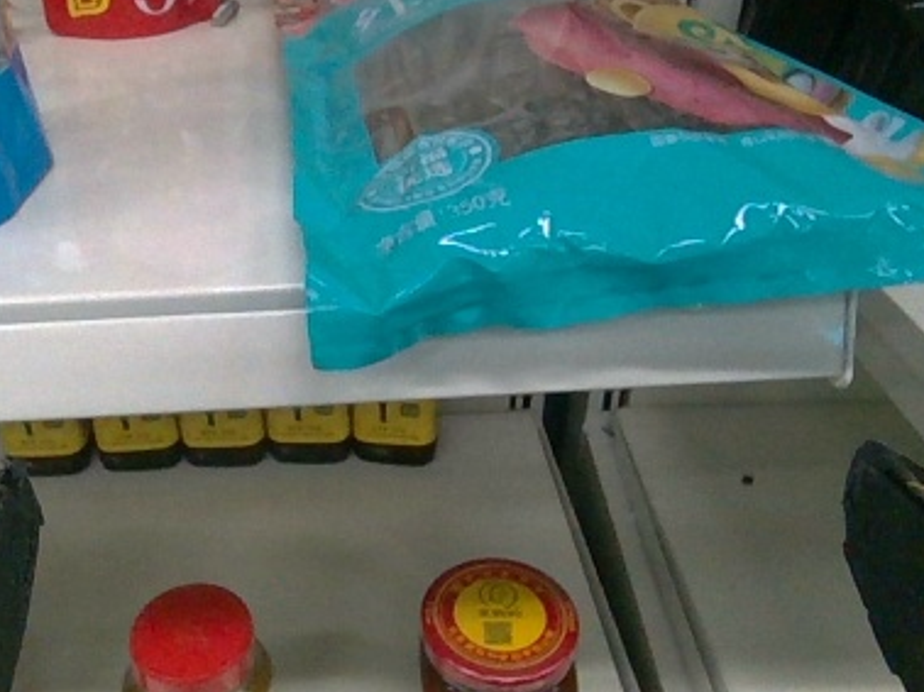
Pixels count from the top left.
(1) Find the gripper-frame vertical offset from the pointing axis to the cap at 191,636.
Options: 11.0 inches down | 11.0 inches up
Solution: 11.0 inches down
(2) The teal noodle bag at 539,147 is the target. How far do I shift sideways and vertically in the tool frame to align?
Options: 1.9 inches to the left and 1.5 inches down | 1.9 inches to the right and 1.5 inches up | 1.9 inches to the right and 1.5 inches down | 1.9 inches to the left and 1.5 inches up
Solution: 1.9 inches to the right and 1.5 inches down
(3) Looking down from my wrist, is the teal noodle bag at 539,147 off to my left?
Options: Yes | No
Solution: No
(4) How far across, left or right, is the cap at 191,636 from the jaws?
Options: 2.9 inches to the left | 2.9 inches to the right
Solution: 2.9 inches to the left
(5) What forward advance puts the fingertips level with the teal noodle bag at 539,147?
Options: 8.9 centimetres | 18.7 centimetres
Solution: 18.7 centimetres
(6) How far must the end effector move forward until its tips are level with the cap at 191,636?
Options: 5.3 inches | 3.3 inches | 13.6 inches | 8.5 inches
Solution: 8.5 inches
